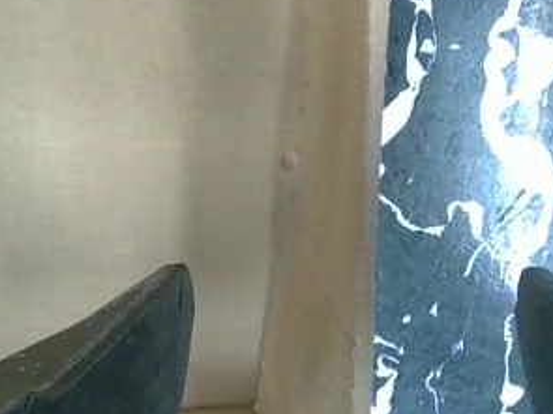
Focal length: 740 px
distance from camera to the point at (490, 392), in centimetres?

approximately 21 cm

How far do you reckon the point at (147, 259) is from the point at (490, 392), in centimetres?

approximately 11 cm

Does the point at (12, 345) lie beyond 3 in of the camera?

yes

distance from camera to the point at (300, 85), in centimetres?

approximately 18 cm

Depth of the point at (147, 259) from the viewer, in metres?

approximately 0.19 m

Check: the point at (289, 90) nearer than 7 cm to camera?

no

